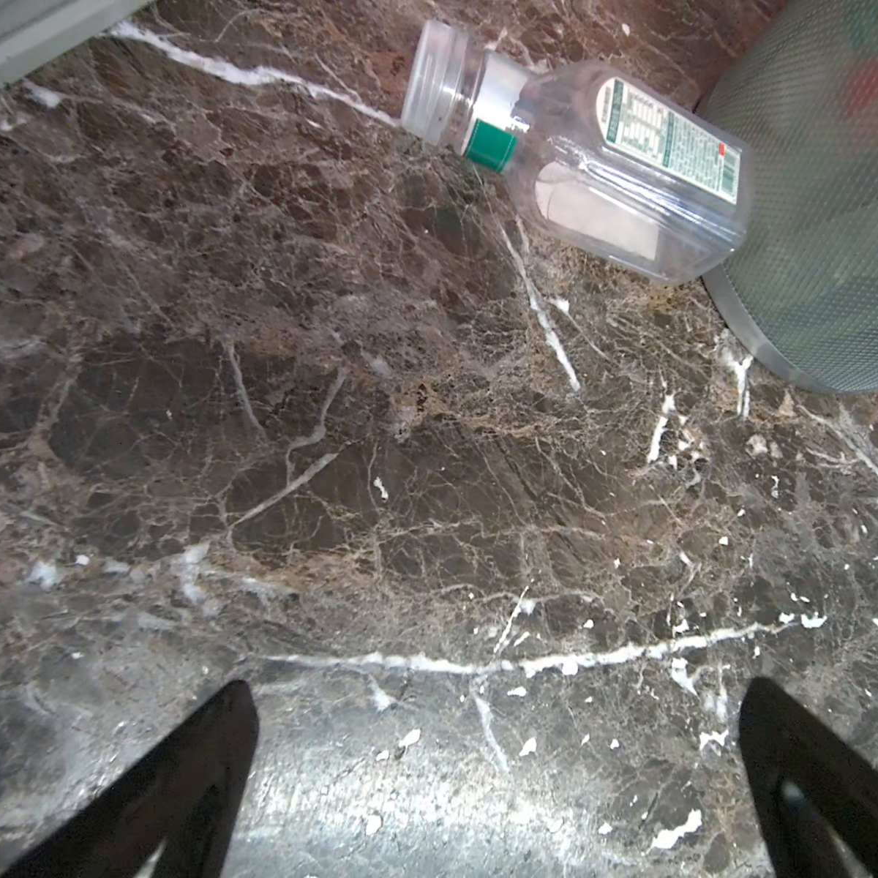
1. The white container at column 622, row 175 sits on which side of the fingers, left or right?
right
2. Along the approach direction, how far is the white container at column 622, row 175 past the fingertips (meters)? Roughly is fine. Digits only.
0.17
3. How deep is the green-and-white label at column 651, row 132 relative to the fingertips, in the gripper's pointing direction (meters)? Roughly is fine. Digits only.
0.18
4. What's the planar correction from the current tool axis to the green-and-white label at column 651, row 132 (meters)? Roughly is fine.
right 0.07, up 0.10
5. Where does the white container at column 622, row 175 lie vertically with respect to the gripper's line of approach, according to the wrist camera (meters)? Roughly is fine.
up 0.08
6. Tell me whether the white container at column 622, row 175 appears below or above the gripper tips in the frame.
above
